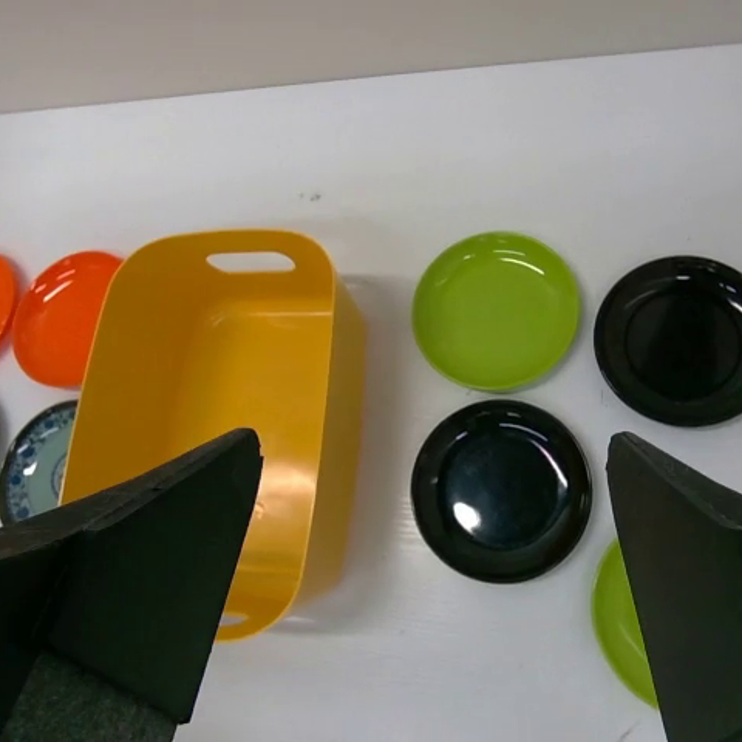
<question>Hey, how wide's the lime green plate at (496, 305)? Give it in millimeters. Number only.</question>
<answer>150</answer>
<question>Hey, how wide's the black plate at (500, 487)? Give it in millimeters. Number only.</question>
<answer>148</answer>
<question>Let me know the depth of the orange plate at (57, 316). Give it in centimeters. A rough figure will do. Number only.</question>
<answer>64</answer>
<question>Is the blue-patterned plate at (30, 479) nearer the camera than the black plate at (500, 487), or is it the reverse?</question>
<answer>black plate</answer>
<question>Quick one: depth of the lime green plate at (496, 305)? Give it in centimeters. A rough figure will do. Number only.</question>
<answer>56</answer>
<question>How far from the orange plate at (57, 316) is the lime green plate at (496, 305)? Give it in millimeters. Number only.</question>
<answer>472</answer>
